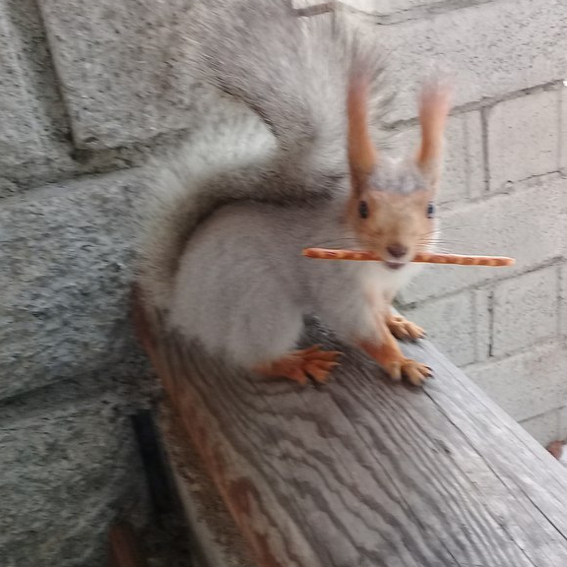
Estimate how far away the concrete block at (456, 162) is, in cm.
169.8
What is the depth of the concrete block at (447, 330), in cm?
186.1
